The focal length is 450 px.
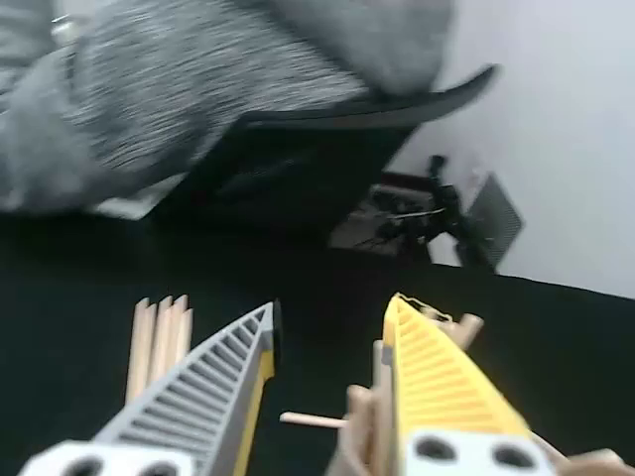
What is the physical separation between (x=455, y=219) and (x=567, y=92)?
0.513 metres

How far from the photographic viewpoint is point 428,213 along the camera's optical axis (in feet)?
5.159

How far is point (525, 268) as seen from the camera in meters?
1.161

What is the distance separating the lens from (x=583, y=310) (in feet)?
1.728

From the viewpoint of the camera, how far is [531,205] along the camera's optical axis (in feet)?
3.818

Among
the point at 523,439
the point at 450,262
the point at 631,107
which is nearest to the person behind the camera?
the point at 523,439

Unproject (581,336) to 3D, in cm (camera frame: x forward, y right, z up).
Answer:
(49.5, 30.1, -11.4)

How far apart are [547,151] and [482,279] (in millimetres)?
751

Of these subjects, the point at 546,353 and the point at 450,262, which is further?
the point at 450,262

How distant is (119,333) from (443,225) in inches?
49.96

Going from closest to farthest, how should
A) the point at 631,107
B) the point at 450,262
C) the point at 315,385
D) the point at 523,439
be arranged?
the point at 523,439 < the point at 315,385 < the point at 631,107 < the point at 450,262

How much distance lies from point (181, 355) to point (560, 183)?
1005 millimetres

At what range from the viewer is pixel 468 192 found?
1.481 metres

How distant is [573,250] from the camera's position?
1003 millimetres

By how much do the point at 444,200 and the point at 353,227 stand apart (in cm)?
32.2

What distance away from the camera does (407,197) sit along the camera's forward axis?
169.8 cm

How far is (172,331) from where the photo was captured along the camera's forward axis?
1.305 feet

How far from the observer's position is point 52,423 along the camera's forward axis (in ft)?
1.060

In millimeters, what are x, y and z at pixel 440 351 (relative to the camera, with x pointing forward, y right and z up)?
(104, 31, -27)

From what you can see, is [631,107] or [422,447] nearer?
[422,447]

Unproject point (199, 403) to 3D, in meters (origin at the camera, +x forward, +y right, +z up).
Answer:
(0.089, -0.021, -0.034)

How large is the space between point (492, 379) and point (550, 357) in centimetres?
8.2

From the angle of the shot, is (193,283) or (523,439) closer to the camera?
(523,439)
